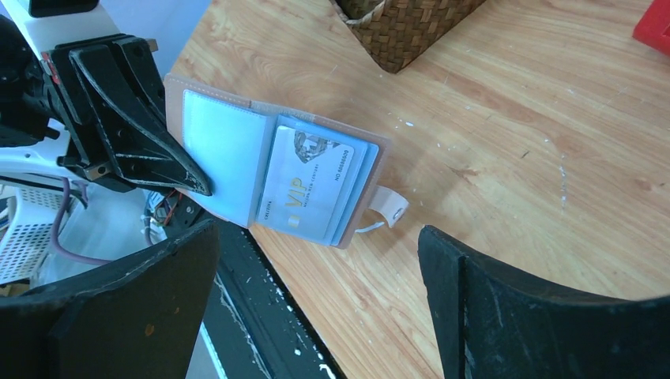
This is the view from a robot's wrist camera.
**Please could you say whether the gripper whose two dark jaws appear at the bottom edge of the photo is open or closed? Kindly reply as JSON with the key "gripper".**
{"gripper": "open"}

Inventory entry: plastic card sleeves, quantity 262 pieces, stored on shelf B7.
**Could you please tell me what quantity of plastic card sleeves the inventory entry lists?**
The entry lists 262 pieces.

**Estimate the distance between the camera and the wood-grain table at 514,158. I need it in centimeters. Answer in a sentence.**
I'd estimate 26.4 cm.

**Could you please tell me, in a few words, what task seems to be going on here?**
Handling a card holder

**distance from camera to the point at 372,339? I need it in centimeters. Tell me briefly.**
Estimated at 29.5 cm.

**From this vantage point, how far off is the point at 92,244? I need it in centimeters. Tell me briefly.**
Close to 67.6 cm.

**the point at 312,51 or the point at 356,219 nearer to camera
Answer in a sentence.**
The point at 356,219 is closer to the camera.

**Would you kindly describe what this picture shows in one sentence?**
A black gripper at the upper left holds an open card holder with a pale card marked VIP above a wood-grain table, with part of a woven basket at the top and two dark gripper jaws at the bottom edge.

